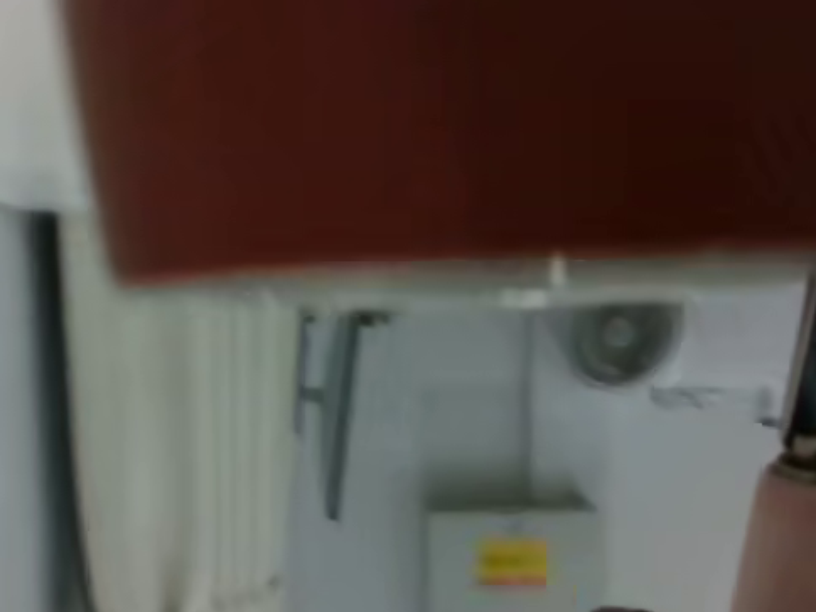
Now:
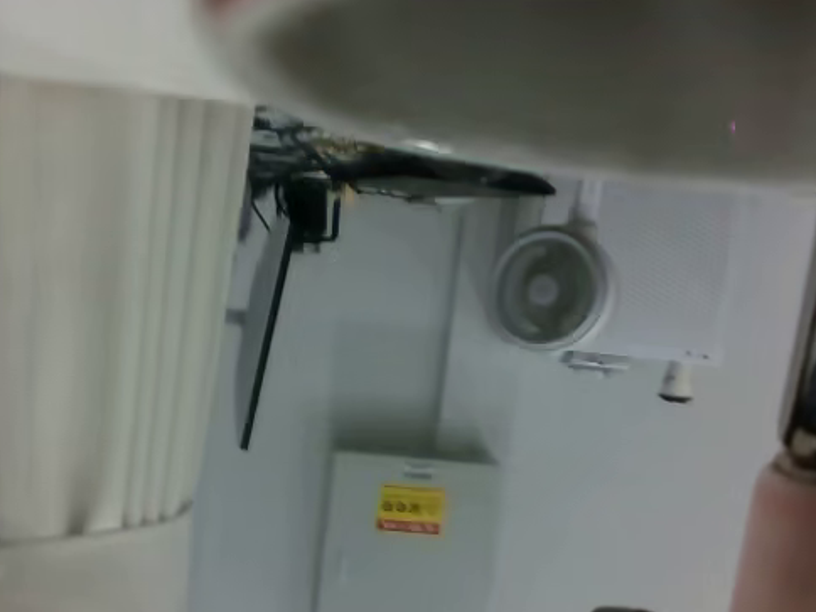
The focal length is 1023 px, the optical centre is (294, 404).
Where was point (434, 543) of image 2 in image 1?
[541, 596]
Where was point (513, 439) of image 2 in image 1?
[609, 483]
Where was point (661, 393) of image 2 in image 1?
[758, 419]
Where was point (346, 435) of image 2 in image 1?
[438, 497]
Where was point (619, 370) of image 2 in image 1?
[711, 401]
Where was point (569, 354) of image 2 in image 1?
[655, 391]
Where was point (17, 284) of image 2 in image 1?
[96, 392]
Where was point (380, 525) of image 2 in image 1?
[482, 582]
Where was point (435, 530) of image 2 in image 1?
[541, 582]
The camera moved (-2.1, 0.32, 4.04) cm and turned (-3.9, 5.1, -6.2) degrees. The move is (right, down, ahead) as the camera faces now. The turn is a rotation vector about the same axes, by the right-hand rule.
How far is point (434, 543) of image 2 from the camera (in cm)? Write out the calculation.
Same point in image 1: (541, 596)
Lens distortion: small
Without the rotation = (541, 596) rotated by (3.9, -5.1, 6.2) degrees = (427, 542)
Parallax in x = 427 - 434 = -7 px, too small to triangulate
Estimated depth ≈ 295.5 cm
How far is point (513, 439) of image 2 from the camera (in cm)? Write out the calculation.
Same point in image 1: (609, 483)
Lens distortion: small
Without the rotation = (609, 483) rotated by (3.9, -5.1, 6.2) degrees = (505, 440)
Parallax in x = 505 - 513 = -8 px, too small to triangulate
Estimated depth ≈ 293.7 cm
